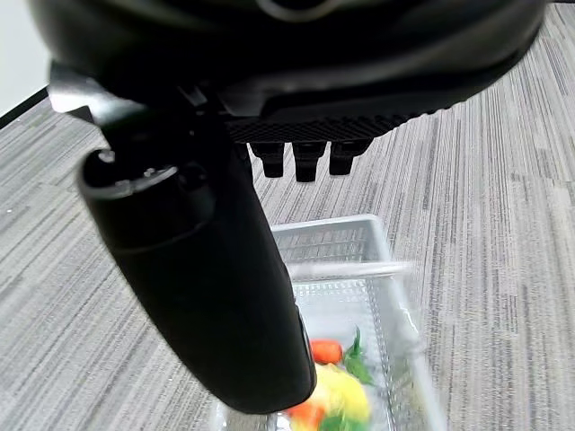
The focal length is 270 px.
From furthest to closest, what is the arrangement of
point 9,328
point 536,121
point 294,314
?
1. point 536,121
2. point 9,328
3. point 294,314

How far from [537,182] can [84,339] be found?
1319 mm

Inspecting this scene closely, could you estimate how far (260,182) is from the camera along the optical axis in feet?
3.149

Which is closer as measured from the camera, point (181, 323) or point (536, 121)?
point (181, 323)

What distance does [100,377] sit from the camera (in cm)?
60.6

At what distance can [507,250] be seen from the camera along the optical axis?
67.3 cm

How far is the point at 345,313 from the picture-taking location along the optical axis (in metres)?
0.603

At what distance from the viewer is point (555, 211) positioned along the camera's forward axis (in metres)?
0.725

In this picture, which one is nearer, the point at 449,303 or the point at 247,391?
the point at 247,391

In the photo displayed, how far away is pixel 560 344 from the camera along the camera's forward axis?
0.525 metres

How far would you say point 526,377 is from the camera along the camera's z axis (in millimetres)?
501

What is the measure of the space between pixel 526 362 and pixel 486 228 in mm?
335

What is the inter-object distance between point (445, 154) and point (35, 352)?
51.85 inches

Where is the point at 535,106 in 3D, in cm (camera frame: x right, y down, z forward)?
(93.5, -44.7, 100.4)

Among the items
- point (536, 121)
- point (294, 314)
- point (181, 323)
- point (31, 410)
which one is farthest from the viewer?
point (536, 121)

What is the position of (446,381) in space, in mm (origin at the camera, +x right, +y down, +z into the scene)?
(305, 298, 514)

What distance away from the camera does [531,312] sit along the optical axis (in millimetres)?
571

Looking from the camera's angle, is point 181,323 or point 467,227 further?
point 467,227

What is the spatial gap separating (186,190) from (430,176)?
95.5 cm

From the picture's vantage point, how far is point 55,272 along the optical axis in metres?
0.824

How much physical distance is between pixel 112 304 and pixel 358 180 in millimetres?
813

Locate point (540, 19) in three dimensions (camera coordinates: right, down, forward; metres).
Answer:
(0.049, -0.039, 0.050)

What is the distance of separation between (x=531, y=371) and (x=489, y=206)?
0.432 m
